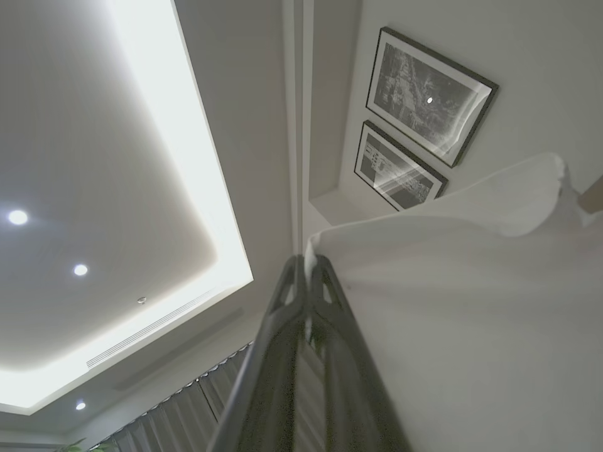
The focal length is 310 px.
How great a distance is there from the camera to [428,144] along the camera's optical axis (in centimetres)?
161.1

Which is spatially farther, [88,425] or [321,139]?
[88,425]

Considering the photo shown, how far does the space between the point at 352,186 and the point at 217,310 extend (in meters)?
1.949

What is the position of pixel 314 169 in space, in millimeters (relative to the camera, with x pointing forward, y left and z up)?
(2206, -93, 406)

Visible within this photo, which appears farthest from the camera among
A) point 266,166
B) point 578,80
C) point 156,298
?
point 156,298

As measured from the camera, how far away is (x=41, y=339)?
218.9 centimetres

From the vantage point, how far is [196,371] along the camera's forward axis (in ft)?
11.158

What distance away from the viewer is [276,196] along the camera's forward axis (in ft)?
8.463

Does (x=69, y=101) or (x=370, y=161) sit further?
(x=370, y=161)

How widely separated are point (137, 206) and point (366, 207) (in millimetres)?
1585

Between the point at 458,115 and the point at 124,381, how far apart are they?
3.718 meters

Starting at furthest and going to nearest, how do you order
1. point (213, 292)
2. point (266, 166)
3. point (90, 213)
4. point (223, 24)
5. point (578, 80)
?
point (213, 292) → point (266, 166) → point (90, 213) → point (223, 24) → point (578, 80)

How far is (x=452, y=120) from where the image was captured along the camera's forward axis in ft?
4.734

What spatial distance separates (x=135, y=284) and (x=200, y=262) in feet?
1.723

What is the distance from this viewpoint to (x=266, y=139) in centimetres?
213.3

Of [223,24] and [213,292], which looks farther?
[213,292]

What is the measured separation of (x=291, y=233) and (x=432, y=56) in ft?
6.538

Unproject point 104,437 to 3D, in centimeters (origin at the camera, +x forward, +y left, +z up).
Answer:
(301.6, 204.7, -220.2)

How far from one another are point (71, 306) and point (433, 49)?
2771 millimetres

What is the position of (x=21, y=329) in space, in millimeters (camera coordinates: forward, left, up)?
(2031, 1928, -711)

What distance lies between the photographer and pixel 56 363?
2.422 metres

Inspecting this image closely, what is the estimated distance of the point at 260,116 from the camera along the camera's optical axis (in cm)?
198.3

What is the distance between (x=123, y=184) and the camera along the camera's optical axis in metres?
1.835
